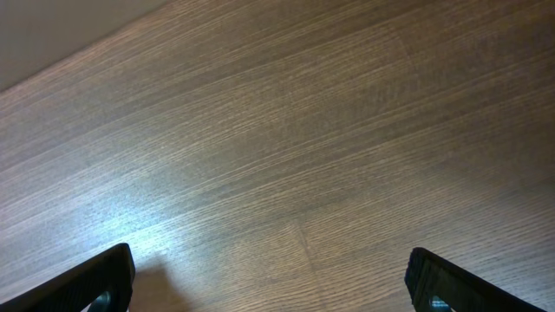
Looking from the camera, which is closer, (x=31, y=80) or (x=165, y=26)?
(x=165, y=26)

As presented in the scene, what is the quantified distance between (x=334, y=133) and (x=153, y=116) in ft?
0.67

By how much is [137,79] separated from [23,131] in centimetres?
16.5

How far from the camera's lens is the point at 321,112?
29.5 cm

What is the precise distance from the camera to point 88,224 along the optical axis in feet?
1.07

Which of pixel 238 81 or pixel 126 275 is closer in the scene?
pixel 126 275

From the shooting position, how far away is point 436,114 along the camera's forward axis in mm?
277

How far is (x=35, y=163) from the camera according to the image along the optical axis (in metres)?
0.34

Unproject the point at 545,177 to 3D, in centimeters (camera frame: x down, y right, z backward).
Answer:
(2.1, 25.1, -25.8)

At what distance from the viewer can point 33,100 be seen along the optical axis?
0.35 m

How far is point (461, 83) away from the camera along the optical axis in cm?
27.6

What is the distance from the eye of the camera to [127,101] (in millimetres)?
330

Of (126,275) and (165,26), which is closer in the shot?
(126,275)

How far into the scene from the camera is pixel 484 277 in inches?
10.22

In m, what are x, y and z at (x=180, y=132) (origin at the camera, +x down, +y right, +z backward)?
(-0.026, -0.106, -0.317)

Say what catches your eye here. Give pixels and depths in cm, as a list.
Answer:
- wooden table (303, 130): 29.6 cm

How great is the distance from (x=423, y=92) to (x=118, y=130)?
33.9 cm

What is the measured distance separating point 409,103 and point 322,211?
0.461 ft
